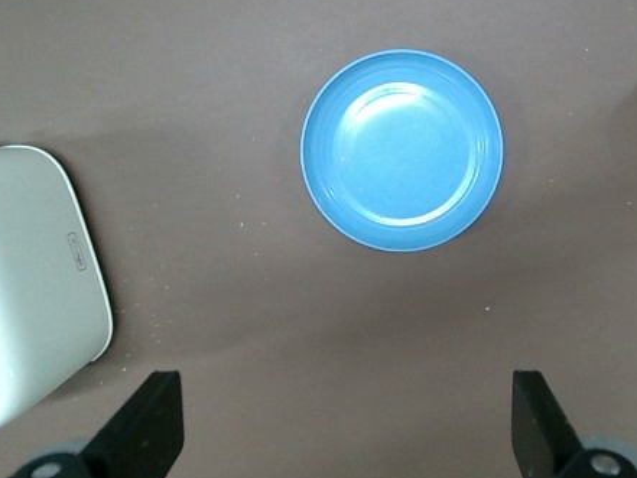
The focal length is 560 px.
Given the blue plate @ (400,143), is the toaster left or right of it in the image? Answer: left
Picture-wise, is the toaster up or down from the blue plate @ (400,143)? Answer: down
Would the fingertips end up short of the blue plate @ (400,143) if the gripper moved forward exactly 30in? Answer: no
